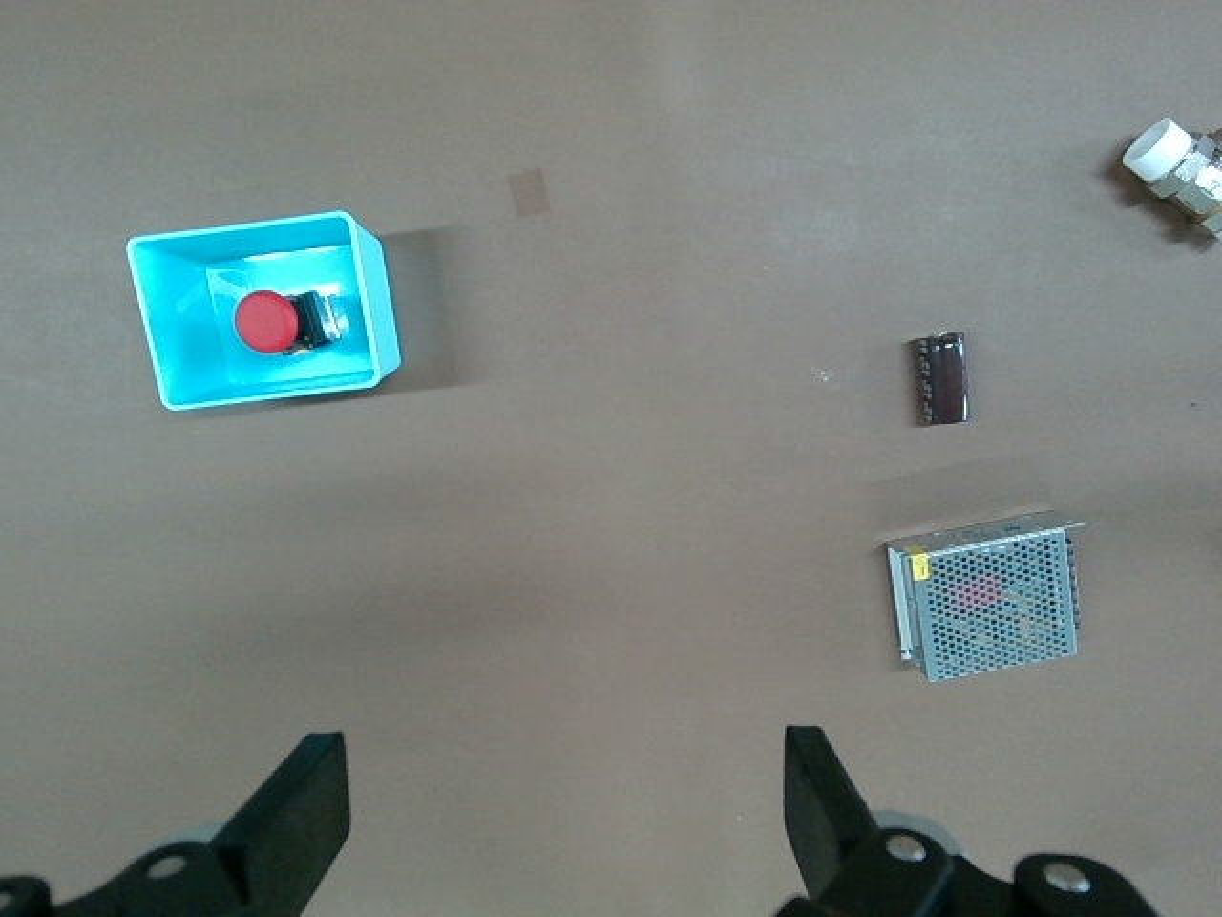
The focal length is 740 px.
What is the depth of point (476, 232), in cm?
51.9
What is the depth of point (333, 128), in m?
0.507
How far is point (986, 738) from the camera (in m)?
0.589
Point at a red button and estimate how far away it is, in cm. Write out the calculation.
Position in the image: (264, 319)
Endpoints: (235, 321), (298, 321)
Size in pixels = 298 - 235 = 63 px
Actual size ≈ 3.9 cm
Distance = focal length × actual size / size in pixels = 740 × 3.9 / 63 = 45.8 cm
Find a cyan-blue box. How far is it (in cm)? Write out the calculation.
Position in the image: (193, 276)
Endpoints: (145, 326), (389, 295)
Size in pixels = √((389 - 145)² + (326 - 295)²) = 246 px
Actual size ≈ 15.3 cm
Distance = focal length × actual size / size in pixels = 740 × 15.3 / 246 = 46.0 cm
